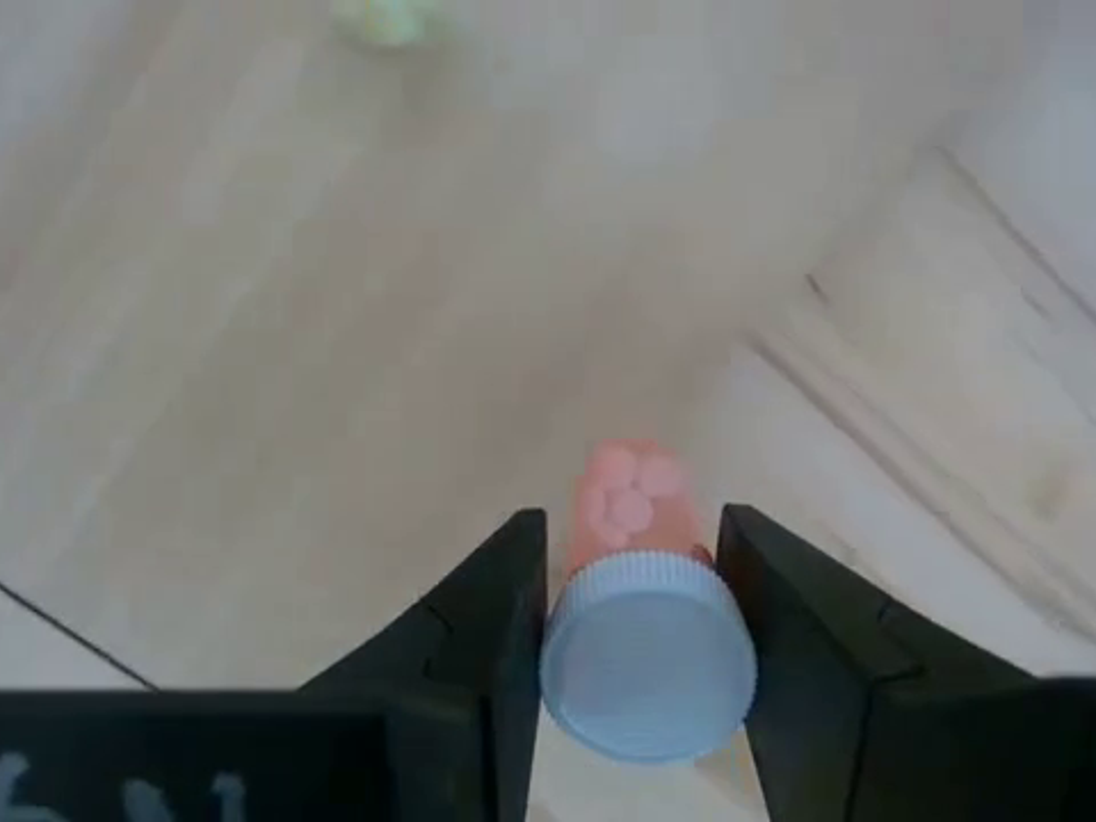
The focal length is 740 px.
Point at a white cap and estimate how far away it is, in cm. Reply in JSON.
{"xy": [647, 665], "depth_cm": 8.5}
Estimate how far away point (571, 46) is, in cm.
14.9
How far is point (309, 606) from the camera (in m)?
0.176
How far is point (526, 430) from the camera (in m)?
0.168
